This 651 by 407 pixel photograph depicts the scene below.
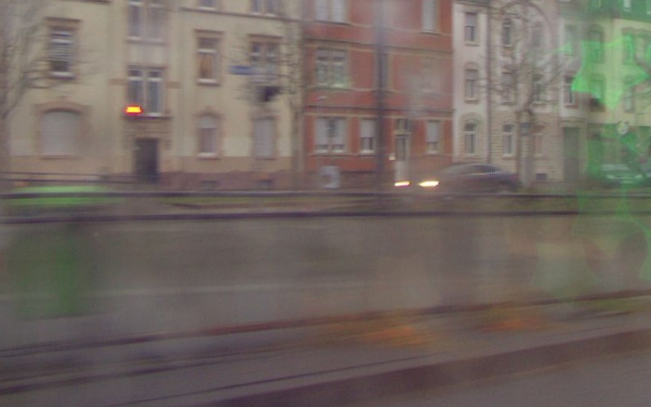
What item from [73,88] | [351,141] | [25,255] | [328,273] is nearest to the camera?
[25,255]

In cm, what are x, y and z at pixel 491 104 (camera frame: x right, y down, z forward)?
(1026, -603, 5244)

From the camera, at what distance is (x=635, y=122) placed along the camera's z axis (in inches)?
2408

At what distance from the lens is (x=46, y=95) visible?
119 ft

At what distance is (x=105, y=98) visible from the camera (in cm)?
3776

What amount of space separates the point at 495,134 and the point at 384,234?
1900 inches

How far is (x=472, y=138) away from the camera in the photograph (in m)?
52.2

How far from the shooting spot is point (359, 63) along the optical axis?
46503 millimetres

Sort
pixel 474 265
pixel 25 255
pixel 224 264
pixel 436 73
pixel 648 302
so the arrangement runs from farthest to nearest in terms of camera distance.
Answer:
pixel 436 73 > pixel 648 302 > pixel 474 265 > pixel 224 264 > pixel 25 255

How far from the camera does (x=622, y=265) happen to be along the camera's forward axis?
25.5 ft

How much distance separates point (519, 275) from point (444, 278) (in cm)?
72

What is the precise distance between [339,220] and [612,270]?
338 centimetres

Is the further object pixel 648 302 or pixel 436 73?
pixel 436 73

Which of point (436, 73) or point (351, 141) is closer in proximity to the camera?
point (351, 141)

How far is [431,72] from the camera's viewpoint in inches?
1963

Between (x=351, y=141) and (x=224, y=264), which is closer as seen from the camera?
(x=224, y=264)

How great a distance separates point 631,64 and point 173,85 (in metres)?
36.0

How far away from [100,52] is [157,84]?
3175mm

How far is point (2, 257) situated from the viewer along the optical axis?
4490mm

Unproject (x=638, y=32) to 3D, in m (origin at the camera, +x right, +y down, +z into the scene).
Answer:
(22.35, -11.92, 60.89)

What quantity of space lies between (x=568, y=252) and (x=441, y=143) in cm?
4281

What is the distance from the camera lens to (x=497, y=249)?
6.58 metres

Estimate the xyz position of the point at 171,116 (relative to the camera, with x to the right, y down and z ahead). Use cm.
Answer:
(-757, -407, 3966)
